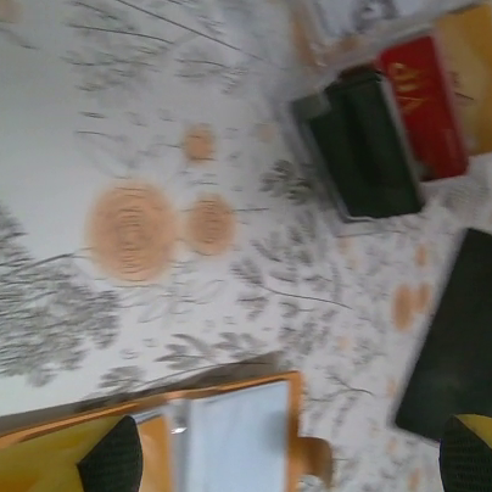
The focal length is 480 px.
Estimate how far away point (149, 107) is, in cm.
19.9
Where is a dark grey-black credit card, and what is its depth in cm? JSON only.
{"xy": [491, 329], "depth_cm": 17.9}
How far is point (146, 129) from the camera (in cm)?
19.9
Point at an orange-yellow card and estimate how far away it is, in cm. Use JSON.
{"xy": [480, 67], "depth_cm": 25.5}
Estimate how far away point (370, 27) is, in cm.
23.8
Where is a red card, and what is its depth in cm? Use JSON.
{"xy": [426, 87], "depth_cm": 24.9}
